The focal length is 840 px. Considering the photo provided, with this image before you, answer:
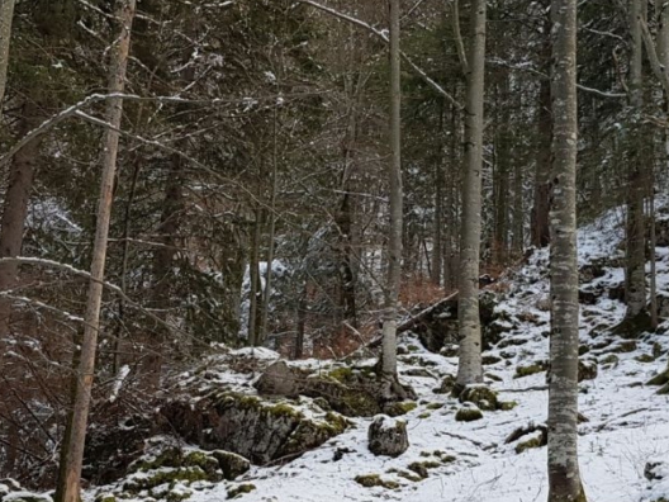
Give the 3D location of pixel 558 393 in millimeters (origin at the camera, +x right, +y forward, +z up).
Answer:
(1792, 6652, -1141)

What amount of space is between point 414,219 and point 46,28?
18.8m

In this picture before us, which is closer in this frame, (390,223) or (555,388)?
(555,388)

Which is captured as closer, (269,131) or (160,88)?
(160,88)

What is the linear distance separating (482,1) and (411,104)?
8.63 metres

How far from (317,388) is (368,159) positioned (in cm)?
829

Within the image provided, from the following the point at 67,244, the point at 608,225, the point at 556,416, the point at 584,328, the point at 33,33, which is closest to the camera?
the point at 556,416

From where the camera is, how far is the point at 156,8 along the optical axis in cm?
1196

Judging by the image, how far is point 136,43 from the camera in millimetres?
11746

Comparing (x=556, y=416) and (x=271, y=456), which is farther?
(x=271, y=456)

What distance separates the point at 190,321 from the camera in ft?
46.6

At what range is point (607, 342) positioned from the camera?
1704 cm

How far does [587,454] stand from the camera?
30.9 ft

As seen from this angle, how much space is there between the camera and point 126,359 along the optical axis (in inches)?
538

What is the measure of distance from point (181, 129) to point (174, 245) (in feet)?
9.53

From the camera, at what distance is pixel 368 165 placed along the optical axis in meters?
21.3

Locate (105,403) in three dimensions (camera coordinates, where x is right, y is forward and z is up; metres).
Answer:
(-3.53, 13.17, -2.38)

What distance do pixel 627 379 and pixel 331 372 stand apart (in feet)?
16.5

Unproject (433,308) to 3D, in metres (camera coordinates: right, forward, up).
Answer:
(2.26, 18.92, -1.31)

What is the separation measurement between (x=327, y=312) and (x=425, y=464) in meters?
11.6

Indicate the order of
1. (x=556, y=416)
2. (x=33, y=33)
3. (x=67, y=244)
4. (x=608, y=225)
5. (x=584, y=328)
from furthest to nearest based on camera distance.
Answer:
(x=608, y=225)
(x=584, y=328)
(x=67, y=244)
(x=33, y=33)
(x=556, y=416)

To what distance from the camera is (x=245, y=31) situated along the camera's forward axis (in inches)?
495

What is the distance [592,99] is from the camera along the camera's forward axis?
82.0 feet
